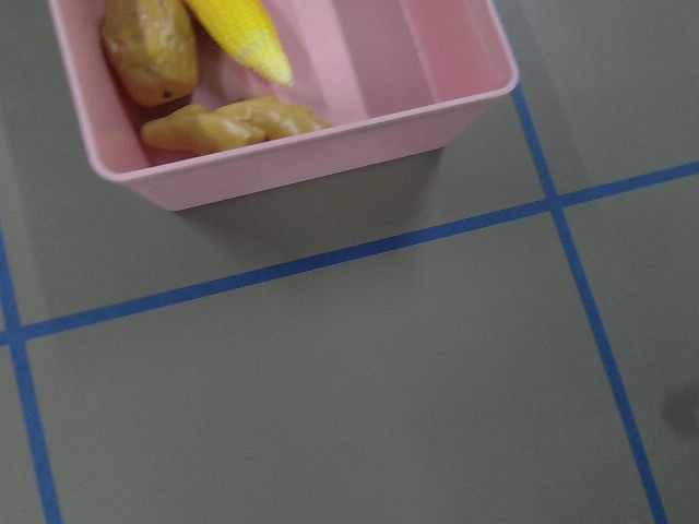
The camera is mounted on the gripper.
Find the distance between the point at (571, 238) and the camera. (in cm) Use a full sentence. Relative to the camera, the point at (571, 238) sits at a depth of 39.4 centimeters.
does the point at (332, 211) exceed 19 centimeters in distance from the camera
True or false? true
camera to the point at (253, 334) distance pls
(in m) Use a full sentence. The distance between the lens and the point at (253, 334) is 0.356 meters.
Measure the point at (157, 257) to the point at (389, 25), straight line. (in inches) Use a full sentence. The 3D distance between the point at (157, 257) and the point at (389, 25) comes to 9.9 inches.
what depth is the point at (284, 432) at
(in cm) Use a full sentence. In this image, the depth of the point at (284, 432) is roughly 34.8 centimeters.
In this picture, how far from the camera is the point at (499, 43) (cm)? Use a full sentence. The point at (499, 43) lies at roughly 30.6 centimeters from the camera.
